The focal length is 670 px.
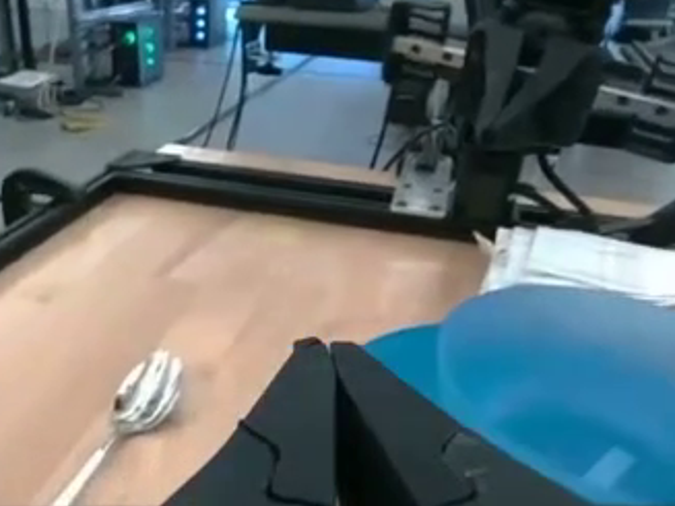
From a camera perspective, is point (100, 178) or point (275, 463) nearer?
point (275, 463)

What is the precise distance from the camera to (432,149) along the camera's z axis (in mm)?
679

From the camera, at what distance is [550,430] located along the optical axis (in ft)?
1.223

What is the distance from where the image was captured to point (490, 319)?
0.372 m

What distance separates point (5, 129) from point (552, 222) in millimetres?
3592

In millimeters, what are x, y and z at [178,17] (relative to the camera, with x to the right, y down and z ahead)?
(-1189, -1755, 4904)

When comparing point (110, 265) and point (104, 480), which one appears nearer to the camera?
point (104, 480)

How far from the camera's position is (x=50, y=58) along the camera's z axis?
4259mm

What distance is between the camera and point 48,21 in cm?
418.9

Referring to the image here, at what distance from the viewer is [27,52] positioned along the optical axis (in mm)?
4207

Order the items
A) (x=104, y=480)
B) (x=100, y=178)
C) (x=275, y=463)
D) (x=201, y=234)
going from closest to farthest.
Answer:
(x=275, y=463)
(x=104, y=480)
(x=201, y=234)
(x=100, y=178)

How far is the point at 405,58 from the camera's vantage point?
17.15 inches

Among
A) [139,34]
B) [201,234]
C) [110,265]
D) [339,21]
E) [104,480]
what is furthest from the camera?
[139,34]

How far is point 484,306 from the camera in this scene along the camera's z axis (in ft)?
1.213

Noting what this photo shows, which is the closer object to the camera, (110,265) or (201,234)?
(110,265)

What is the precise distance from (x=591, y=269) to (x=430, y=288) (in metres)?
0.117

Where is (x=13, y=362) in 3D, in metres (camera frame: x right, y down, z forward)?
(-0.202, 0.068, 0.399)

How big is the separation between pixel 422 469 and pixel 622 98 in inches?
15.14

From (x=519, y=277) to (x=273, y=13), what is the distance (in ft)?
2.367

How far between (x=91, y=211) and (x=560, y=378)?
1.454 feet

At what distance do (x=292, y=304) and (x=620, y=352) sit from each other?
22.0 centimetres

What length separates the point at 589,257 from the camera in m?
0.504

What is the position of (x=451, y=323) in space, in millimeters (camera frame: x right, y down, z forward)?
(57, 36, 350)
